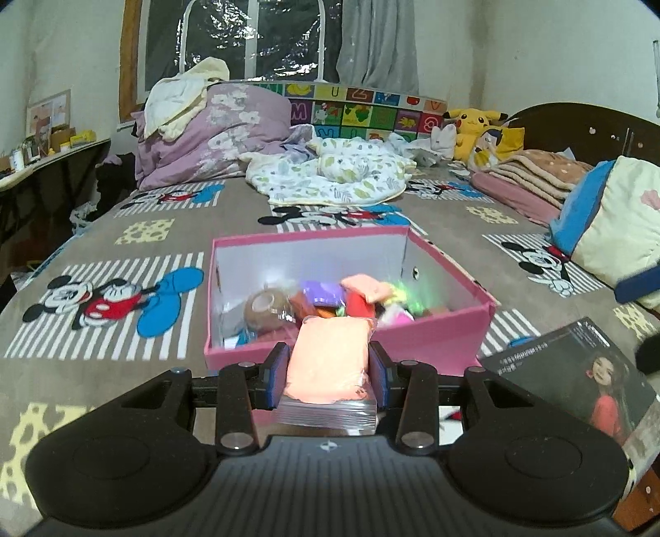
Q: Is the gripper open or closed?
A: It is closed around a small packet.
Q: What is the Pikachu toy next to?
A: The bed's dark headboard
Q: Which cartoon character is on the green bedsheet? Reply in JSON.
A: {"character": "Mickey Mouse", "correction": "the bedsheet is grey-brown, not green"}
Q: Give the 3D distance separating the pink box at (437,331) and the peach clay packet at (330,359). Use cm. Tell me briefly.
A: ~15.6 cm
